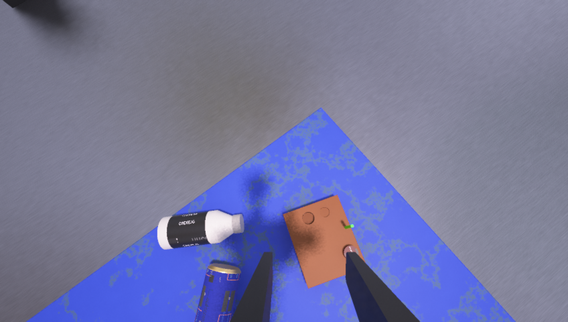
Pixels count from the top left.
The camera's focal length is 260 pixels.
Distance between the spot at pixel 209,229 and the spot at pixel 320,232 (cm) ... 17.3
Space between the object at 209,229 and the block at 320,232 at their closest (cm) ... 6.9
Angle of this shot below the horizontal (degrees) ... 73
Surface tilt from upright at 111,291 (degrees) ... 90
